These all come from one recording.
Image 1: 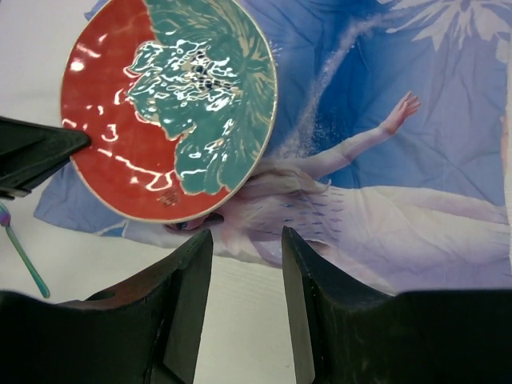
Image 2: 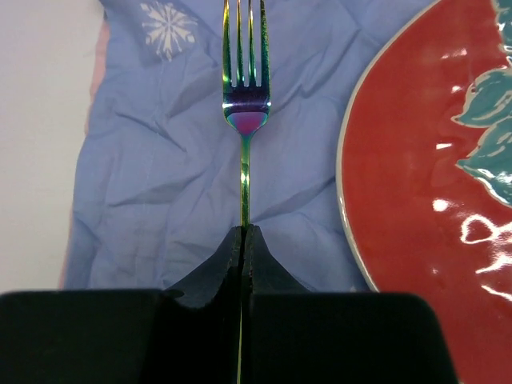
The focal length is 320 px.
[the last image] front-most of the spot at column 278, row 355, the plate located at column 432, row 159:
spot at column 278, row 355
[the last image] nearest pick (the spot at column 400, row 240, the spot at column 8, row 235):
spot at column 400, row 240
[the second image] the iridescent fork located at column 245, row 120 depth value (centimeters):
15.3
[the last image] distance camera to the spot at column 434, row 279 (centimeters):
14.5
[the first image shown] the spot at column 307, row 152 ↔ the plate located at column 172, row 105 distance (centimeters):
14.4
